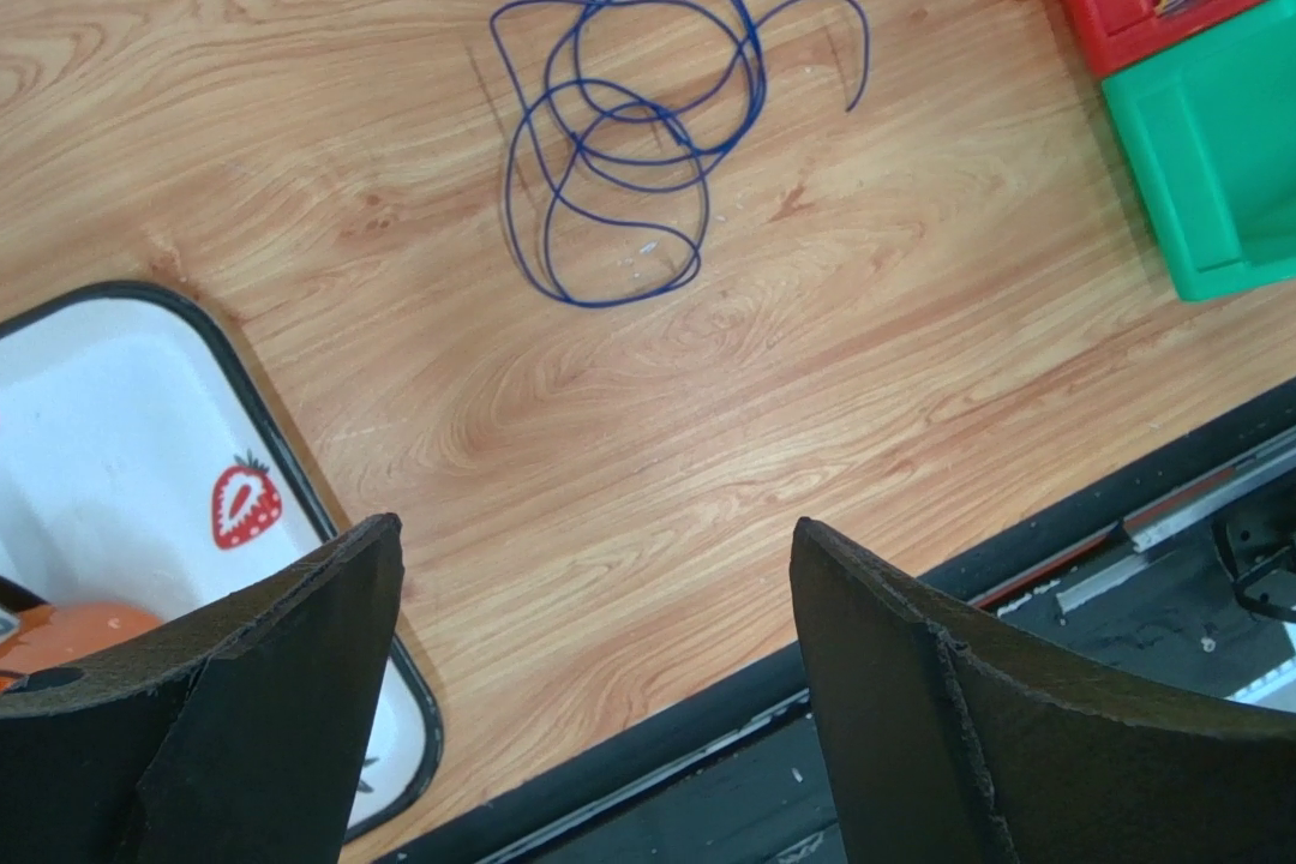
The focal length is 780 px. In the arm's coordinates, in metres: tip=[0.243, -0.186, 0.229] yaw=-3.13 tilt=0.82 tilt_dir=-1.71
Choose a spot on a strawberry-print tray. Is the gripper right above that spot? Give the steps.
Strawberry-print tray: pixel (69, 460)
Spot straight below the gripper: (522, 448)
Error right in the image ≈ -0.194 m
Error up in the image ≈ -0.005 m
Image right, in the arm's axes = (cos(yaw), sin(yaw)) = (cos(-3.13), sin(-3.13)) = (-1.000, -0.012)
Image up, in the arm's axes = (-sin(yaw), cos(yaw)) = (0.012, -1.000)
Move = error right × image right + error up × image up = -0.194 × (-1.000, -0.012) + (-0.005) × (0.012, -1.000) = (0.194, 0.007) m
New position = tip + move = (0.243, -0.186) + (0.194, 0.007) = (0.437, -0.179) m
Distance to move = √(0.194² + 0.007²) = 0.194 m
Lined up (within 0.02 m)? 0.194 ≥ 0.02, so no
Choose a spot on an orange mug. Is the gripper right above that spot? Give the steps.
Orange mug: pixel (58, 634)
Spot straight below the gripper: (522, 448)
Error right in the image ≈ -0.178 m
Error up in the image ≈ -0.066 m
Image right, in the arm's axes = (cos(yaw), sin(yaw)) = (cos(-3.13), sin(-3.13)) = (-1.000, -0.012)
Image up, in the arm's axes = (-sin(yaw), cos(yaw)) = (0.012, -1.000)
Move = error right × image right + error up × image up = -0.178 × (-1.000, -0.012) + (-0.066) × (0.012, -1.000) = (0.177, 0.068) m
New position = tip + move = (0.243, -0.186) + (0.177, 0.068) = (0.420, -0.118) m
Distance to move = √(0.177² + 0.068²) = 0.190 m
Lined up (within 0.02 m)? 0.190 ≥ 0.02, so no
